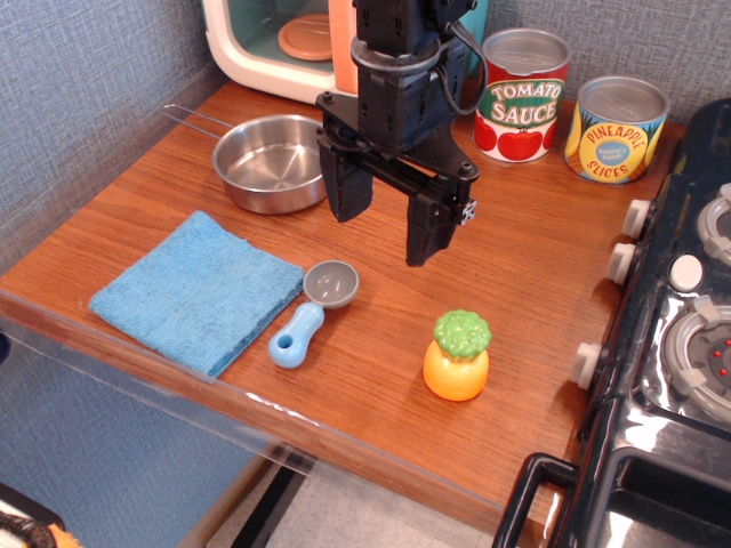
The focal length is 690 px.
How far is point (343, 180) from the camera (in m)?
0.370
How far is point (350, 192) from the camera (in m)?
0.380
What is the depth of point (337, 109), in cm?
35.0
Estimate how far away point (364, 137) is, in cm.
33.4
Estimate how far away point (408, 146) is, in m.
0.326
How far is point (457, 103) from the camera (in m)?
0.339
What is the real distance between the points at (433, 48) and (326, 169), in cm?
9.5
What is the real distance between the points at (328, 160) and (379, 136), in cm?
4.4
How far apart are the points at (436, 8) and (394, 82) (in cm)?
3.6
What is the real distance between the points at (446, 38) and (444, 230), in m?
0.096
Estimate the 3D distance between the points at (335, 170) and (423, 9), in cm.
10.3
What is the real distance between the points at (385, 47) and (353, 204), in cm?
11.1
